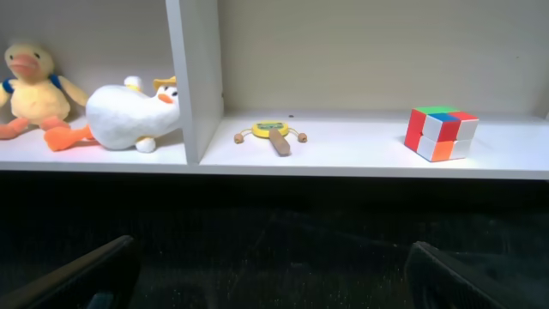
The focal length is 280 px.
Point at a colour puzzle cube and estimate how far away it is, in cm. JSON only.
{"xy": [441, 125], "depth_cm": 29.6}
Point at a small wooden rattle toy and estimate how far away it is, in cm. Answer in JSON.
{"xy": [271, 130], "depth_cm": 37.8}
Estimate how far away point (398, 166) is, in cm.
31.2
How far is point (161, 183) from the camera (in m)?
0.437
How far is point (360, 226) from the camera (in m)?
0.356
